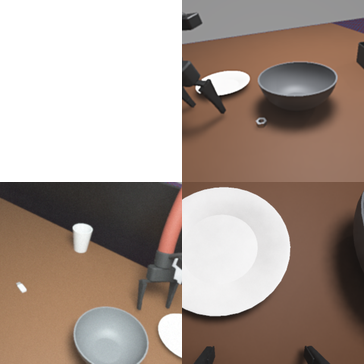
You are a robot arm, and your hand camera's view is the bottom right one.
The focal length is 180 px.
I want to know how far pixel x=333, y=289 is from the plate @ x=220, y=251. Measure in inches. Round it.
5 inches
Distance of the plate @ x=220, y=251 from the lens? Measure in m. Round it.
0.19 meters
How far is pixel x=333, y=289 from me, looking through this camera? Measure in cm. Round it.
20 centimeters
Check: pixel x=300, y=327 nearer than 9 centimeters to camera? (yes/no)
no
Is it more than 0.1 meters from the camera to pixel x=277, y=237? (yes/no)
yes
